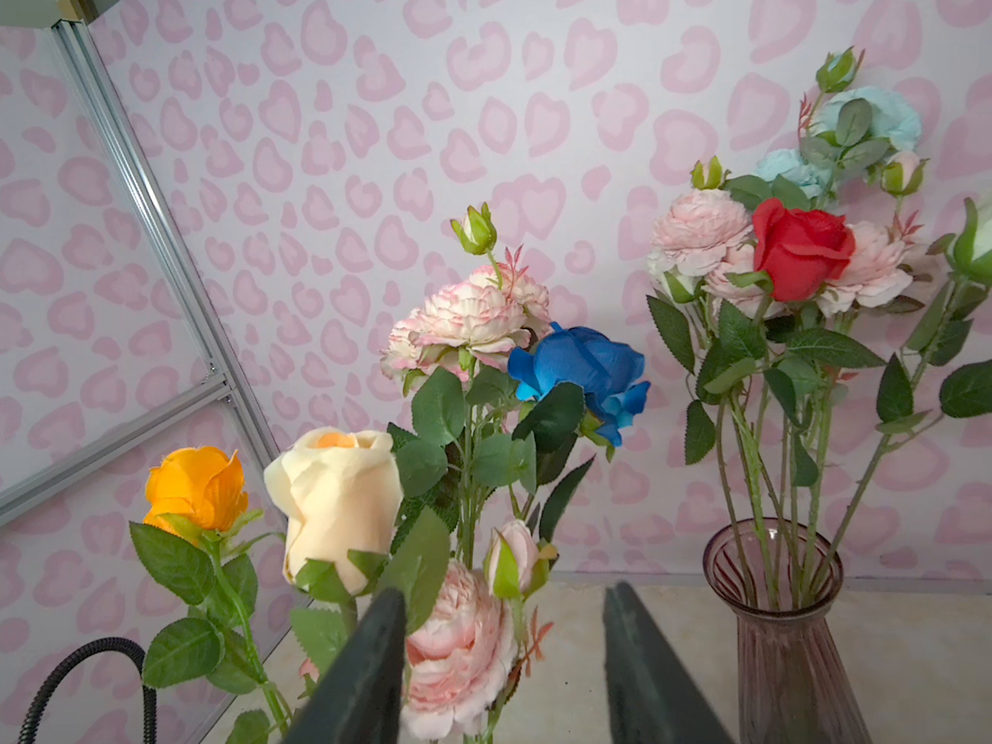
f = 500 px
Rotate the picture so its right edge becomes the top. Is the pink rose at pixel column 462, row 646 now below or above the vase at pixel column 800, row 714? Format: JSON
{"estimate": "below"}

Which of the image's two halves, right or left, should you print if you want the vase at pixel column 800, row 714 in the print? Format: JSON
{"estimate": "right"}

